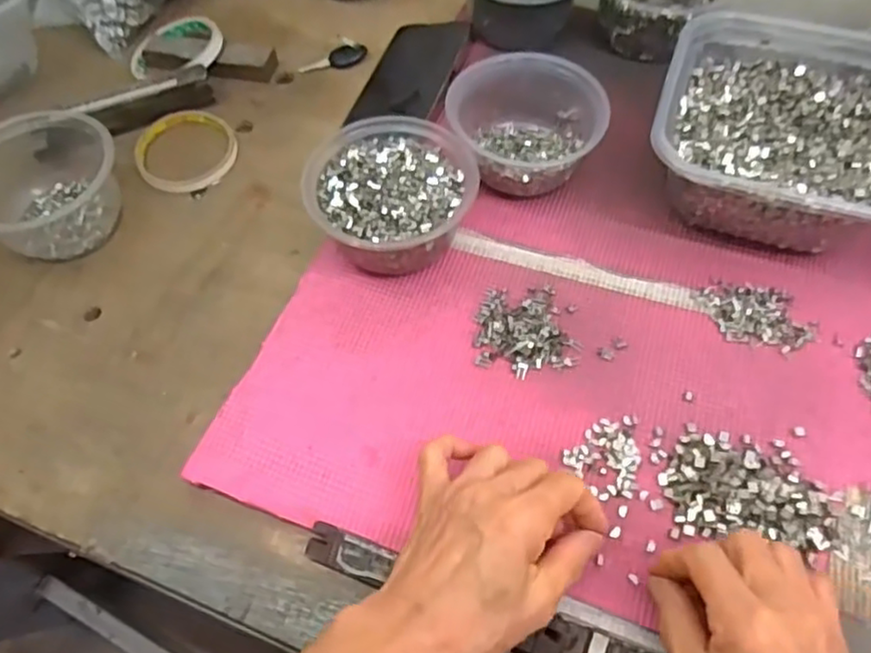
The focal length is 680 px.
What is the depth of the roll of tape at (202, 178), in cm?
56.8
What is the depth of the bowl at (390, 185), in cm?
48.0
